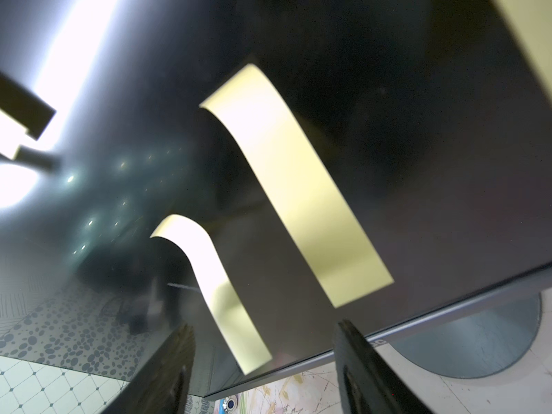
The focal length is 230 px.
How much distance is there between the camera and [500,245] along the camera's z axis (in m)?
0.113

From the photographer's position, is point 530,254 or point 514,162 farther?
point 530,254

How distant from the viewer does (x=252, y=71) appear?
0.214 feet

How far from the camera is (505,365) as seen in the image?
258mm

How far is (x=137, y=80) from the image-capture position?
66mm

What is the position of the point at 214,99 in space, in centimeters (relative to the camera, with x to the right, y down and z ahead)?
(-1.9, -3.1, 7.0)

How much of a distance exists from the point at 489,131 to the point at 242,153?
0.261 feet

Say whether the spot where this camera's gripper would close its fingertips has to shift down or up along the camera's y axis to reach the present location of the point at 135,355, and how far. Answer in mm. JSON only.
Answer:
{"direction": "down", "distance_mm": 95}

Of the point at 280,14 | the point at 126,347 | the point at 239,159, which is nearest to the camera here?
the point at 280,14

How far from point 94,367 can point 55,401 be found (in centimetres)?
48.5

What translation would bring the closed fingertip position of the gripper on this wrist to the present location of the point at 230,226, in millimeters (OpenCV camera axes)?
(-15, -41, 11)

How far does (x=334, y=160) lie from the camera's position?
0.275 ft

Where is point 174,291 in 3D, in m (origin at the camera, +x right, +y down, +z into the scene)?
(-0.066, 0.051, 0.146)

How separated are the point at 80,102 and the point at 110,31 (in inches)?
0.98

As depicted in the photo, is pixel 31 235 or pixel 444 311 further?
pixel 444 311

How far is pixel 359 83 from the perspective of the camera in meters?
0.068

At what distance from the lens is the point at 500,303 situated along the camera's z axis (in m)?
0.140

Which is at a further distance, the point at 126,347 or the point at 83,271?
the point at 126,347

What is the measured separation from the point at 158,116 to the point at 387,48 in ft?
0.228

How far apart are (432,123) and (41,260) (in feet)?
0.655

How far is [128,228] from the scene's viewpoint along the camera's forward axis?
4.26 inches

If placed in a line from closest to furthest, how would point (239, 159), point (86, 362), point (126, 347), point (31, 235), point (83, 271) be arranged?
point (239, 159), point (31, 235), point (83, 271), point (126, 347), point (86, 362)

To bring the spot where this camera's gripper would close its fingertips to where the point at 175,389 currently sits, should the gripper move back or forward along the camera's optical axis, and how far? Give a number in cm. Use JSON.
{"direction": "back", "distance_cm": 2.0}

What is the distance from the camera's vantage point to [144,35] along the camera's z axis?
0.059 meters

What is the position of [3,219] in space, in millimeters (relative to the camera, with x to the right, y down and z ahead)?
(-133, 6, 104)

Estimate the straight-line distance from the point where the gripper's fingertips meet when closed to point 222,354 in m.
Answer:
0.159

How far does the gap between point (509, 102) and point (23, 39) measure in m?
0.140
